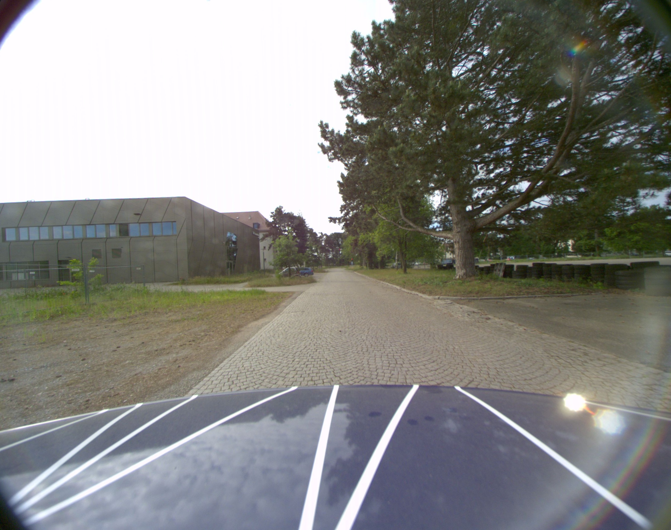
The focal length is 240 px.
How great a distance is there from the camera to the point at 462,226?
12343 millimetres

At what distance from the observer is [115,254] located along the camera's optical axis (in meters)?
27.4

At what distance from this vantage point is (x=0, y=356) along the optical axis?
4942mm

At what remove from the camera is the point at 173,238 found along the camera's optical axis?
2740 centimetres

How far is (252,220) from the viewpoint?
232 feet

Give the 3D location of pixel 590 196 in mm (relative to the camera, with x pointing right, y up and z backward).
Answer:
(7321, 2058, -6810)

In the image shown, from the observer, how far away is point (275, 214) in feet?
203

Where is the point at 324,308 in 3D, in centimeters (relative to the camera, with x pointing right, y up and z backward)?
(-47, -160, -913)

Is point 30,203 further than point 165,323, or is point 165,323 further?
point 30,203

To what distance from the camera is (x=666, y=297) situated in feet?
25.7

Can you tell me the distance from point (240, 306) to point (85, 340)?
198 inches

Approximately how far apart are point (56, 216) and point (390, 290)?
38.6 metres

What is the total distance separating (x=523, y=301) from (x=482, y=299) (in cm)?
134

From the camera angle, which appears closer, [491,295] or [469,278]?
[491,295]

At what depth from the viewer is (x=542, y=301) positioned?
8655 mm

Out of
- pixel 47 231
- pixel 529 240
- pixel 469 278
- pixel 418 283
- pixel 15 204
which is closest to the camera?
pixel 529 240

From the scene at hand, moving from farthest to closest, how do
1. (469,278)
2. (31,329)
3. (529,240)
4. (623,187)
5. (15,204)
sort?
(15,204) > (469,278) > (529,240) > (31,329) > (623,187)

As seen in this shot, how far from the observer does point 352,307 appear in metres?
9.41

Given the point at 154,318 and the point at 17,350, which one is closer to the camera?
the point at 17,350

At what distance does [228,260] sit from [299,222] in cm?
2893

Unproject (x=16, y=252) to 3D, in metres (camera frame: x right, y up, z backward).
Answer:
(-37.12, 1.75, -27.35)

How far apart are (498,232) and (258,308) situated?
12.5 m

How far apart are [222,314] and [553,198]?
12.2 m
